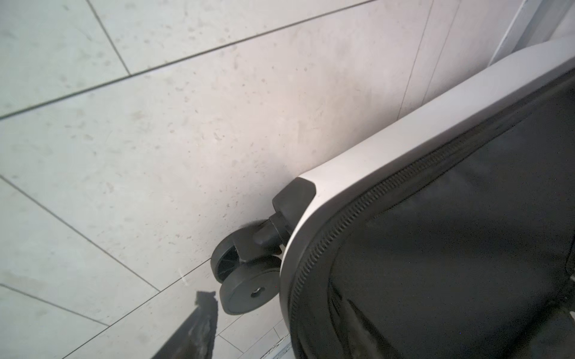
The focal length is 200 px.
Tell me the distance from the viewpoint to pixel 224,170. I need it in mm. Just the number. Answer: 155
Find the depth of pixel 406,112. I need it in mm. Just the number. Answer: 244
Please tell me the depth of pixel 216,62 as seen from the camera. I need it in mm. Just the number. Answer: 116
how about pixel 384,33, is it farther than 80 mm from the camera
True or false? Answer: true
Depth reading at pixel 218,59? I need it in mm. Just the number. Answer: 116
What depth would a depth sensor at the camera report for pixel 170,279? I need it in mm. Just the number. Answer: 183
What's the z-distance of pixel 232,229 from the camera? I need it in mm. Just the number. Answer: 189
